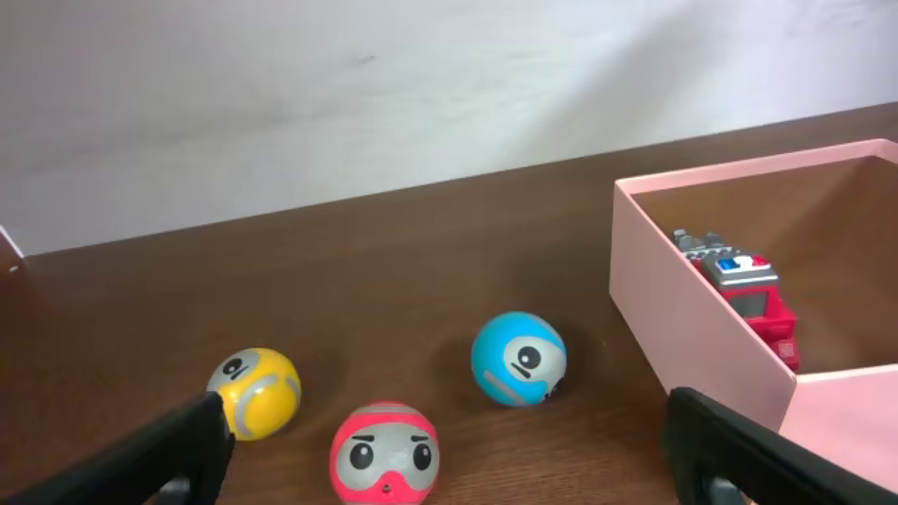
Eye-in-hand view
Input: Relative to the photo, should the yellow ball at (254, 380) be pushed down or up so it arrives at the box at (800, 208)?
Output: Up
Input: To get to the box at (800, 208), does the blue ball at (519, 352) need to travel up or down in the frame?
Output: Up
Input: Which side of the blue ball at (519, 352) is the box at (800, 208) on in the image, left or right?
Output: Right
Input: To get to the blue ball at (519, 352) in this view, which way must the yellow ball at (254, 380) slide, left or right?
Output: Right
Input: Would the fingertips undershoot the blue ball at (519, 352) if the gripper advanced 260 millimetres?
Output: No
